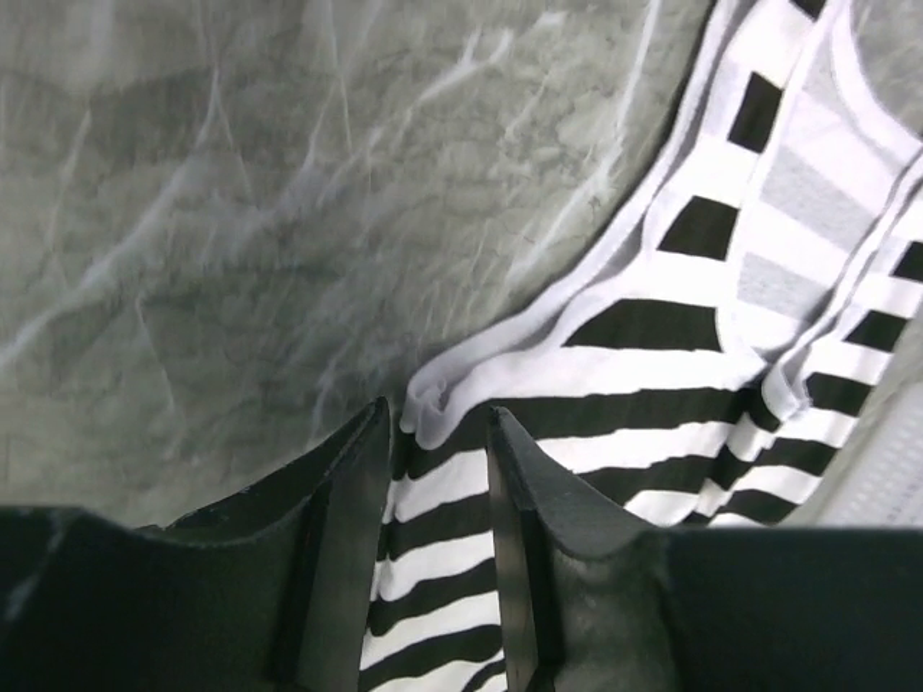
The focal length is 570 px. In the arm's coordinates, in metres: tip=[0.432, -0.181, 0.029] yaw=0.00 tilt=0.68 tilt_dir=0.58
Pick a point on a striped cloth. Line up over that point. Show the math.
Striped cloth: pixel (697, 371)
Spot straight below the gripper: (420, 400)
Error right in the picture ≈ 0.138 m
Error up in the picture ≈ -0.039 m, ignoring height (the point only appears above the landing spot because of the viewpoint)
Picture right, in the arm's axes = (cos(yaw), sin(yaw)) = (cos(0.00), sin(0.00)) = (1.000, 0.000)
Picture up, in the arm's axes = (-sin(yaw), cos(yaw)) = (0.000, 1.000)
Move = error right × picture right + error up × picture up = 0.138 × (1.000, 0.000) + (-0.039) × (0.000, 1.000) = (0.138, -0.039) m
New position = tip + move = (0.432, -0.181) + (0.138, -0.039) = (0.570, -0.220) m
Length of the move = √(0.138² + (-0.039)²) = 0.143 m
Lined up to begin with (within 0.02 m)? 0.143 ≥ 0.02, so no
